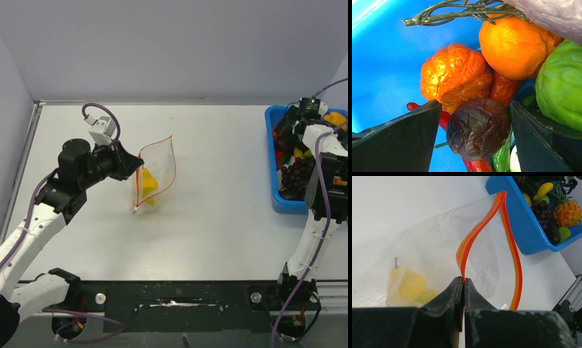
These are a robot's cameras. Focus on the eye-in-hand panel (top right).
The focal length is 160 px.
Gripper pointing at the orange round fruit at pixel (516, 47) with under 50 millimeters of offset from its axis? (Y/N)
N
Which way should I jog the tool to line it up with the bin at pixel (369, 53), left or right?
The bin at pixel (369, 53) lies to the gripper's left.
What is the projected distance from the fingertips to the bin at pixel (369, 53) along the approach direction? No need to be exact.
The approach-axis offset between the TCP and the bin at pixel (369, 53) is 13 millimeters.
